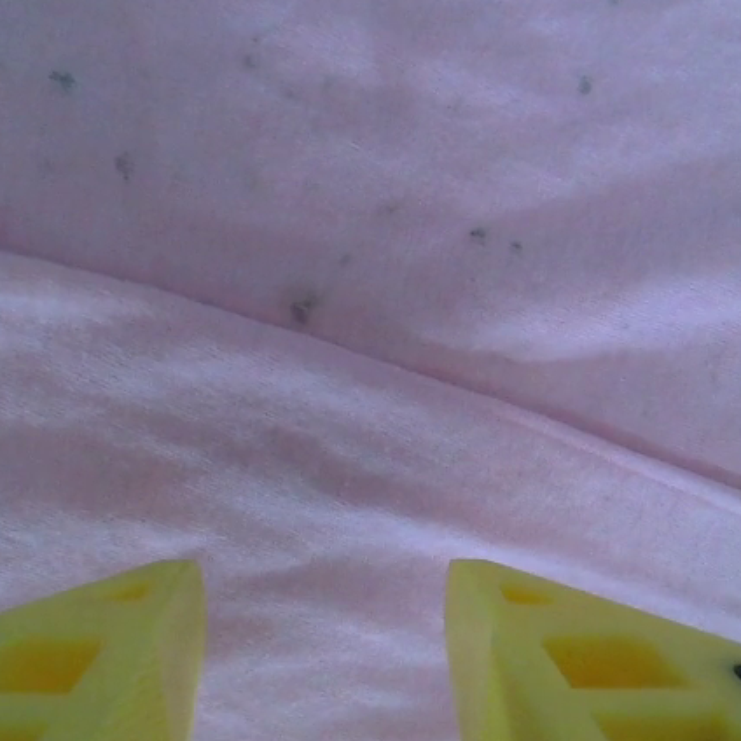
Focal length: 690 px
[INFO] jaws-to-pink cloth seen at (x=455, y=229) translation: Right 2 centimeters, up 4 centimeters, forward 4 centimeters
